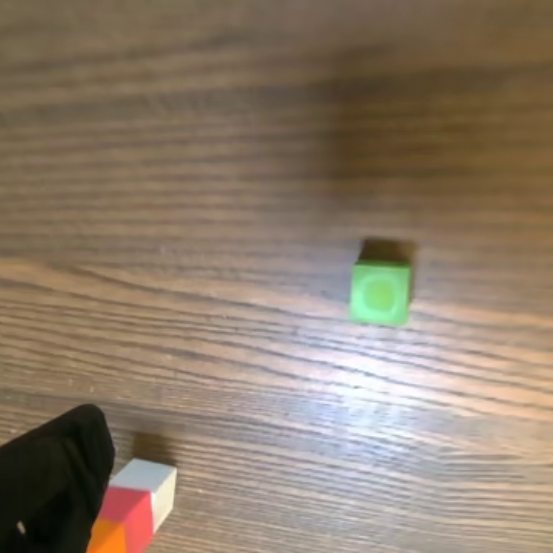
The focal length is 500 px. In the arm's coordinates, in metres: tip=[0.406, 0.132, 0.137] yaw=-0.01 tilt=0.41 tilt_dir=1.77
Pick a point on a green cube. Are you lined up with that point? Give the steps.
Green cube: at (380, 289)
Where the gripper would land: (381, 326)
Offset right in the image ≈ -0.001 m
Offset up in the image ≈ 0.016 m
Image right, in the arm's axes = (cos(yaw), sin(yaw)) = (cos(-0.01), sin(-0.01)) = (1.000, -0.010)
Image up, in the arm's axes = (-sin(yaw), cos(yaw)) = (0.010, 1.000)
Move = offset right × image right + offset up × image up = -0.001 × (1.000, -0.010) + 0.016 × (0.010, 1.000) = (-0.001, 0.016) m
New position = tip + move = (0.406, 0.132) + (-0.001, 0.016) = (0.405, 0.148) m
Distance to move = √((-0.001)² + 0.016²) = 0.016 m
Lined up (within 0.02 m)? 0.016 < 0.02, so yes
